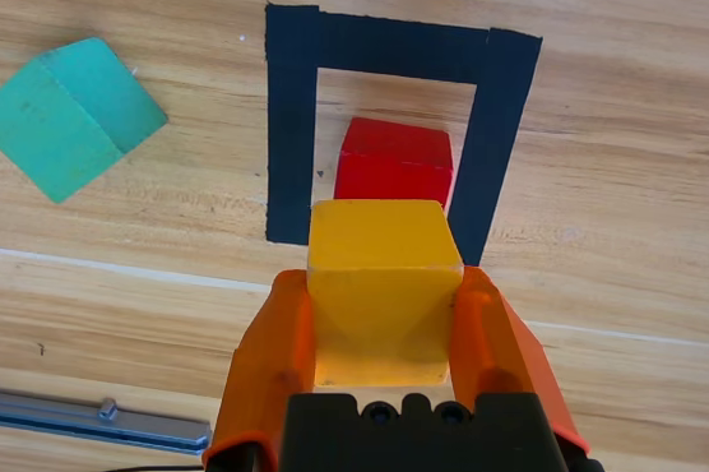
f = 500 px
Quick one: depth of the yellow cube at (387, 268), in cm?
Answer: Around 12.7 cm.
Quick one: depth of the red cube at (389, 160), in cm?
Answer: Around 16.9 cm.
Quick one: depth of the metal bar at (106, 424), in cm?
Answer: Around 30.9 cm.
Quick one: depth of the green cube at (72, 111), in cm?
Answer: Around 17.0 cm.
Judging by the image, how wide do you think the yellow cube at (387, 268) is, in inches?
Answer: Around 1.5 in.
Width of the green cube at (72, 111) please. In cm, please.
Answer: Around 5.5 cm.
